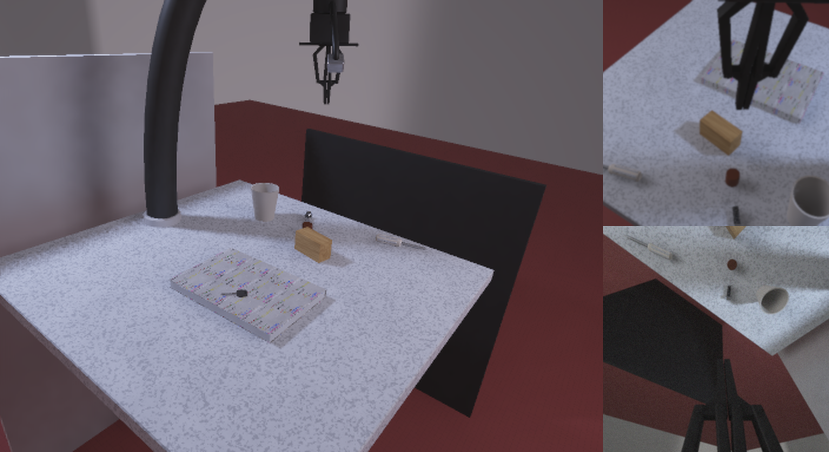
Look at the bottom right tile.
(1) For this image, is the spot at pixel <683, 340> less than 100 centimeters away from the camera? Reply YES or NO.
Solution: YES.
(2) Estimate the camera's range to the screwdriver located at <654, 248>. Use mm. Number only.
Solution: 288
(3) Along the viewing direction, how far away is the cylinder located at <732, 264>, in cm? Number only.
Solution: 29.9
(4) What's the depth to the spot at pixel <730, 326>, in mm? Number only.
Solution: 1338
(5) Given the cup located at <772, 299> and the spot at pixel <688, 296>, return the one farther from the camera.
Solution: spot at pixel <688, 296>
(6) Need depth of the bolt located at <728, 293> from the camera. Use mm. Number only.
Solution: 357
